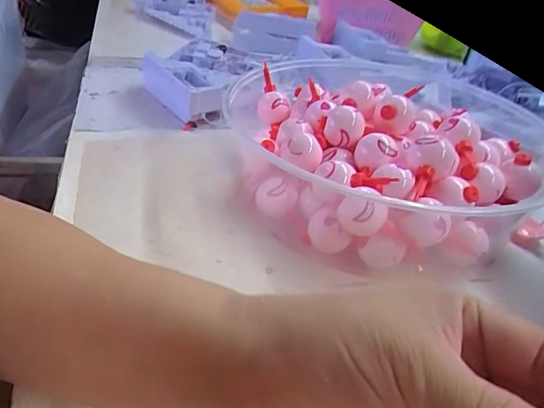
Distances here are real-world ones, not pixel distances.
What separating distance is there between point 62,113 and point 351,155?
2.985 feet

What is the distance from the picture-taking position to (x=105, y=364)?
0.601 ft

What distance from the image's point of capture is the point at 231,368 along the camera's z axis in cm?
16.0

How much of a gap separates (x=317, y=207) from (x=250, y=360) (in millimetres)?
218

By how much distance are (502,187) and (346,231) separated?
142mm

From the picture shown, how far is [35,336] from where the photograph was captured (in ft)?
0.629

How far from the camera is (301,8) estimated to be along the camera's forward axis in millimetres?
907

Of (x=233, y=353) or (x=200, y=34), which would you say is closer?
(x=233, y=353)

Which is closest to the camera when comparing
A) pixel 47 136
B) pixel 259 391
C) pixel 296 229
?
pixel 259 391

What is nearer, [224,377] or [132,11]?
[224,377]

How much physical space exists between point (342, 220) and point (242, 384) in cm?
19.0

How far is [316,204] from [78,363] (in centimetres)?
22.2

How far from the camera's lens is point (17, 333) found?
196mm

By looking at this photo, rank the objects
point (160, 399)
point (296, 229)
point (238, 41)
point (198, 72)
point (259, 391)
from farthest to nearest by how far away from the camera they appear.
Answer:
point (238, 41)
point (198, 72)
point (296, 229)
point (160, 399)
point (259, 391)

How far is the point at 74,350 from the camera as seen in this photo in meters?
0.185

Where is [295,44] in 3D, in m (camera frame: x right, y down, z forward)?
(0.039, -0.271, 0.782)

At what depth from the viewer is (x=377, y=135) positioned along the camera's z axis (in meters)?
0.373

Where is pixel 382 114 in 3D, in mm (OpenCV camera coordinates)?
(94, -77, 399)

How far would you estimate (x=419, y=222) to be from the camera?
332mm

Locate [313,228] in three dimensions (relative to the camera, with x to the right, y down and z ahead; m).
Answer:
(0.032, 0.019, 0.362)

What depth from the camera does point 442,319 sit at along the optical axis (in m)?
0.161

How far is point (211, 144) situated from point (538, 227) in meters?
0.323

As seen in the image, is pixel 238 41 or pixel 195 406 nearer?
pixel 195 406
